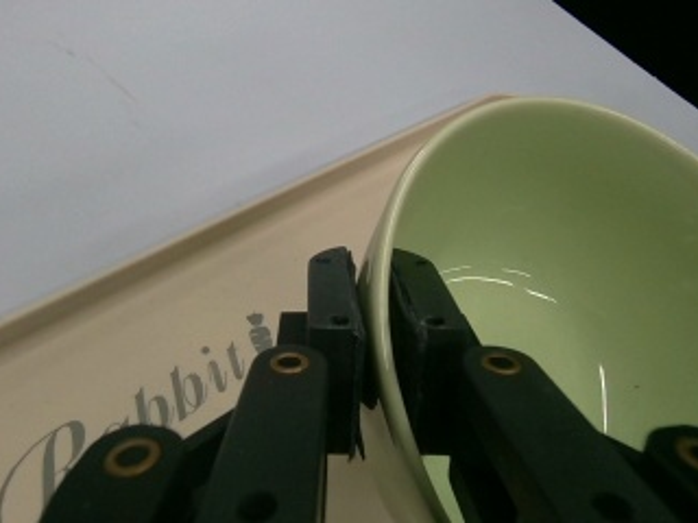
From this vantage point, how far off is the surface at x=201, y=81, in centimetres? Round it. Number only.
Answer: 25
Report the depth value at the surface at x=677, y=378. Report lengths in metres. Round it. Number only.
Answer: 0.14
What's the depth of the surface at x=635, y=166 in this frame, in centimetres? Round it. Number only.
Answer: 13
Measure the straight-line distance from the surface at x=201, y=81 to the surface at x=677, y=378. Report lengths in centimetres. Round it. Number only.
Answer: 24
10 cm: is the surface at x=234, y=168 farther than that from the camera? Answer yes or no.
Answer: Yes.
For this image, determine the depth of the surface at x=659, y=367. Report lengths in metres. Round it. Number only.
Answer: 0.14
